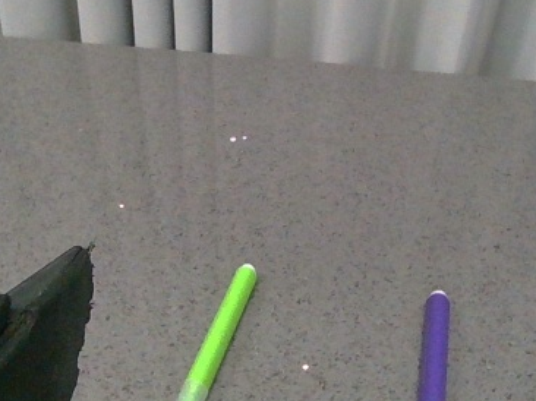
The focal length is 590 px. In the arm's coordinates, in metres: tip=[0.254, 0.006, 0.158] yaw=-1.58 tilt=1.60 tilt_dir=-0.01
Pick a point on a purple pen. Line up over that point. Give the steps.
Purple pen: pixel (432, 378)
Going straight down, the gripper lands: below the picture
Gap right in the picture ≈ 0.085 m
Gap up in the picture ≈ 0.155 m
Picture right, in the arm's axes = (cos(yaw), sin(yaw)) = (cos(-1.58), sin(-1.58)) = (-0.009, -1.000)
Picture up, in the arm's axes = (-sin(yaw), cos(yaw)) = (1.000, -0.009)
Move = gap right × picture right + gap up × picture up = 0.085 × (-0.009, -1.000) + 0.155 × (1.000, -0.009) = (0.154, -0.086) m
New position = tip + move = (0.254, 0.006) + (0.154, -0.086) = (0.408, -0.080) m
Length of the move = √(0.154² + (-0.086)²) = 0.176 m
Lined up to begin with (within 0.02 m)? 0.176 ≥ 0.02, so no
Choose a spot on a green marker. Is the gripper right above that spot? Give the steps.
Green marker: pixel (201, 375)
Going straight down, the gripper lands: below the picture
Gap right in the picture ≈ -0.048 m
Gap up in the picture ≈ 0.154 m
Picture right, in the arm's axes = (cos(yaw), sin(yaw)) = (cos(-1.58), sin(-1.58)) = (-0.009, -1.000)
Picture up, in the arm's axes = (-sin(yaw), cos(yaw)) = (1.000, -0.009)
Move = gap right × picture right + gap up × picture up = -0.048 × (-0.009, -1.000) + 0.154 × (1.000, -0.009) = (0.154, 0.047) m
New position = tip + move = (0.254, 0.006) + (0.154, 0.047) = (0.408, 0.053) m
Length of the move = √(0.154² + 0.047²) = 0.161 m
Lined up (within 0.02 m)? 0.161 ≥ 0.02, so no
